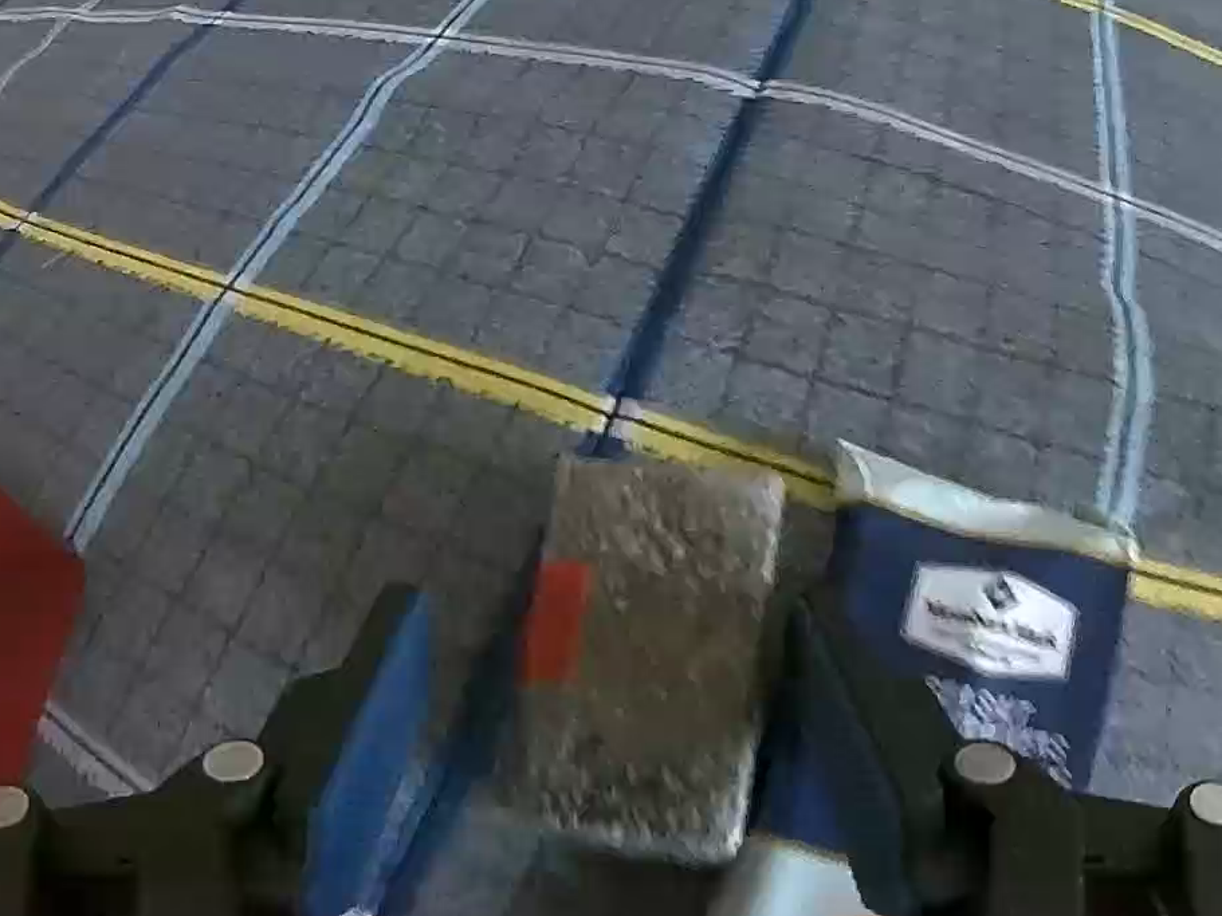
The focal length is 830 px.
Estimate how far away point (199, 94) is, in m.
0.24
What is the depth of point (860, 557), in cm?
13.0
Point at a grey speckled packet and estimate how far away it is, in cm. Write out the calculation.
Location: (639, 663)
Edges: (523, 635), (767, 676)
Span in the image = sqrt((767 - 523)**2 + (676 - 635)**2) = 247 px
True span ~ 3.6 cm
Distance = focal length * true span / span in the image = 830 * 3.6 / 247 = 12.1 cm
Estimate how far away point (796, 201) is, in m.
0.19
